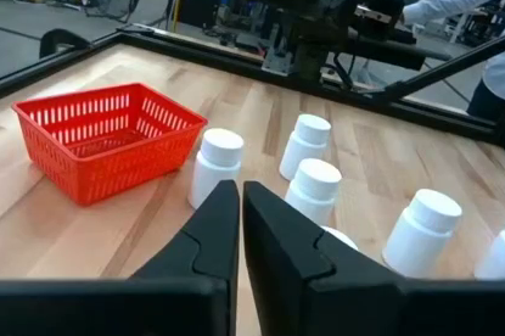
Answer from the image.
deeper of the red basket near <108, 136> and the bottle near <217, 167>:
The red basket
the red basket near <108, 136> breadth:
17.5 cm
